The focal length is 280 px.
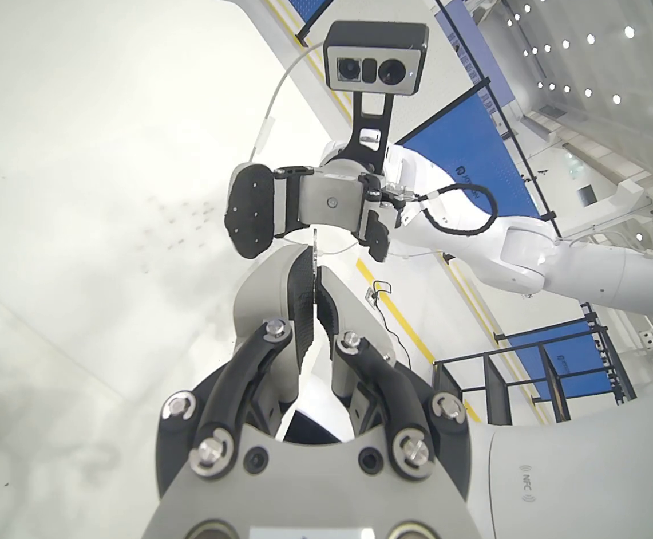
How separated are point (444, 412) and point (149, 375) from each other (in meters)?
0.253

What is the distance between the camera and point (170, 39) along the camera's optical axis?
38.3 cm

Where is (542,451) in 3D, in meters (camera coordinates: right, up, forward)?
(0.254, -0.213, 0.306)

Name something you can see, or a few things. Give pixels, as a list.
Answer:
- thin silver metal key [315,242]

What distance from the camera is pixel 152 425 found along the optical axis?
0.728ft

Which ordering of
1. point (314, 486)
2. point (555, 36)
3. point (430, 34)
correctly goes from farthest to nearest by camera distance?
point (555, 36) → point (430, 34) → point (314, 486)

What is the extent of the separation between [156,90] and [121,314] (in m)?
0.294

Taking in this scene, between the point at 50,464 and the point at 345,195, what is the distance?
0.938 ft

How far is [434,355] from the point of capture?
99.87 inches

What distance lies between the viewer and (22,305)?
0.592ft

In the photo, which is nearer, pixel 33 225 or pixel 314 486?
pixel 314 486

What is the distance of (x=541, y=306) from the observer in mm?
3588

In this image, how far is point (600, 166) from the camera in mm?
3982

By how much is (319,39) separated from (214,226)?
317.2 cm

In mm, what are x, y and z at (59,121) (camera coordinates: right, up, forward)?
(-255, 142, 236)

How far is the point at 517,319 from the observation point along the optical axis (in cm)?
385.9

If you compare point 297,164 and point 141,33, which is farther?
point 297,164

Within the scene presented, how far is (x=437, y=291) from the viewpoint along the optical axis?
3.154m
